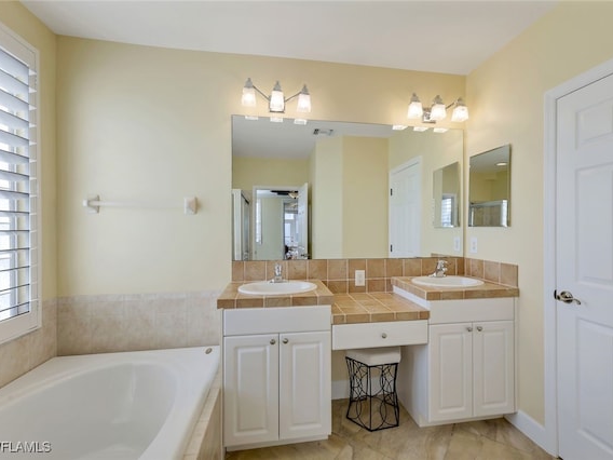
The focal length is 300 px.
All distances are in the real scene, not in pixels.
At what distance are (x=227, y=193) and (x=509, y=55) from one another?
2.08m

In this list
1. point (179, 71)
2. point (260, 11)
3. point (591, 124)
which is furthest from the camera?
point (179, 71)

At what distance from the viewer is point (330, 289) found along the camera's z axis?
219cm

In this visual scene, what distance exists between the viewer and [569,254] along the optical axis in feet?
4.91

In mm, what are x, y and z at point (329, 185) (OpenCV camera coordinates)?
(178, -335, 2218)

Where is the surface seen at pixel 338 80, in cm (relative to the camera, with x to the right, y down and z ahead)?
(24, -109, 217)

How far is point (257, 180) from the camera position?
2.15m

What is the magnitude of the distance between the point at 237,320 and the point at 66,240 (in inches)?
49.4

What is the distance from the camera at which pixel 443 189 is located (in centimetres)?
231

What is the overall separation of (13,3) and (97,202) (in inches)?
41.9

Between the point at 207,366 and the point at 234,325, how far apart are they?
318mm

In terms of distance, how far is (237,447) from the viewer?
1708 millimetres

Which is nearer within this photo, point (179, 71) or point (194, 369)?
point (194, 369)

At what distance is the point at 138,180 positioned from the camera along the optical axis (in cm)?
200

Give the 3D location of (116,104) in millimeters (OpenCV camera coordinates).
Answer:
(-1219, -809, 1982)

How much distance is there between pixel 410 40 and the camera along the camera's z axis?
1881 millimetres

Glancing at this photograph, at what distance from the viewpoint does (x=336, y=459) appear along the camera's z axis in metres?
1.65

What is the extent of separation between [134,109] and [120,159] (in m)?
0.34

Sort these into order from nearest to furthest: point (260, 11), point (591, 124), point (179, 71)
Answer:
1. point (591, 124)
2. point (260, 11)
3. point (179, 71)

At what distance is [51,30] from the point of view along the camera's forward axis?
1.89 meters

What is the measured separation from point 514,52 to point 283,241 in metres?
1.96

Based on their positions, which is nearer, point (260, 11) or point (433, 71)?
point (260, 11)

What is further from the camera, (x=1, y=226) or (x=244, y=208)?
(x=244, y=208)
